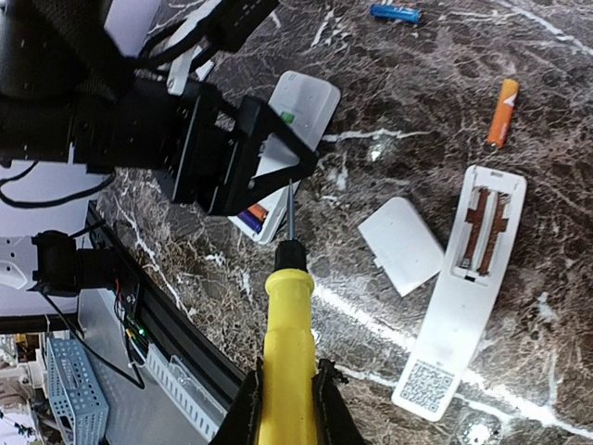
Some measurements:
[request] Depth to point (x=125, y=31), please.
[reply] 46.5 centimeters
[request] Depth to point (x=128, y=88), please.
[reply] 14.1 centimeters
[request] Depth to point (x=48, y=366), please.
[reply] 55.8 centimeters
[request] Depth to point (x=417, y=48), please.
[reply] 18.9 centimeters
